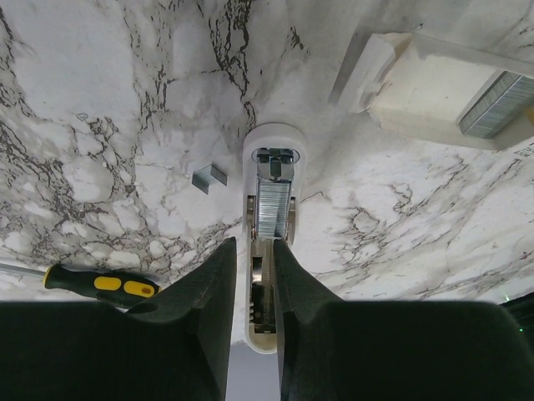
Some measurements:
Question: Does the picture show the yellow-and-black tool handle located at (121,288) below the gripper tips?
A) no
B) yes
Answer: B) yes

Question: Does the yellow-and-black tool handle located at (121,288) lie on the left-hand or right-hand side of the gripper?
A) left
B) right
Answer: A) left

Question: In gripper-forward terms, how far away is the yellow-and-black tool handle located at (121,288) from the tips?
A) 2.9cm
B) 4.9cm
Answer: A) 2.9cm

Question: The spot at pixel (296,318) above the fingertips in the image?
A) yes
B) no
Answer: B) no

